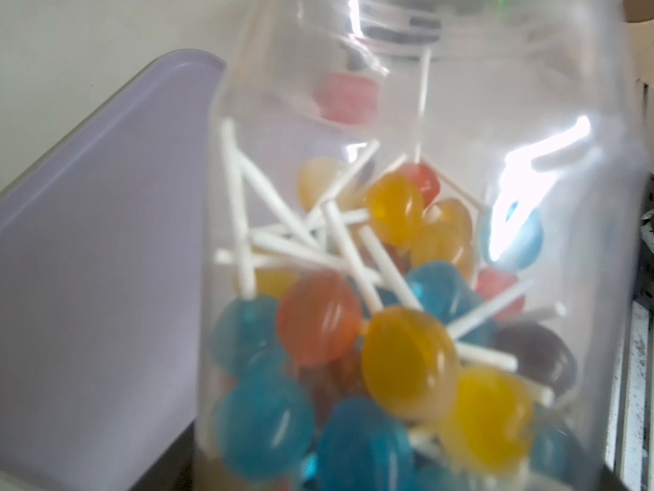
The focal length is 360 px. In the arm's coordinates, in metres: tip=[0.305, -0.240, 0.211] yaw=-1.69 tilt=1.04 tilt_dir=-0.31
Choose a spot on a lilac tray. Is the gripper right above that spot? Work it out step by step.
Lilac tray: pixel (33, 346)
Spot straight below the gripper: (297, 426)
Gap right in the picture ≈ -0.171 m
Gap up in the picture ≈ 0.041 m
Picture right, in the arm's axes = (cos(yaw), sin(yaw)) = (cos(-1.69), sin(-1.69)) = (-0.119, -0.993)
Picture up, in the arm's axes = (-sin(yaw), cos(yaw)) = (0.993, -0.119)
Move = gap right · picture right + gap up · picture up = -0.171 · (-0.119, -0.993) + 0.041 · (0.993, -0.119) = (0.061, 0.165) m
Target = tip + move = (0.305, -0.240) + (0.061, 0.165) = (0.366, -0.075) m
Length of the move = √(0.061² + 0.165²) = 0.176 m
Lined up (within 0.02 m)? 0.176 ≥ 0.02, so no
